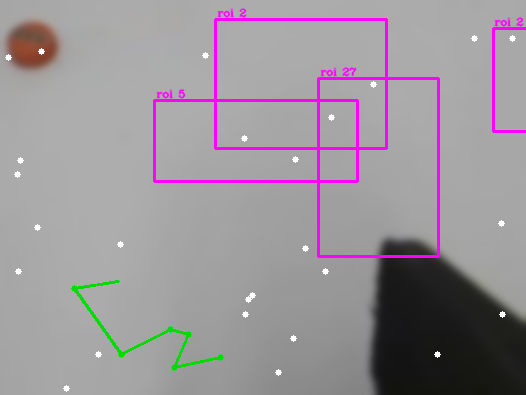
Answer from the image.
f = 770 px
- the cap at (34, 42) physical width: 31 millimeters.
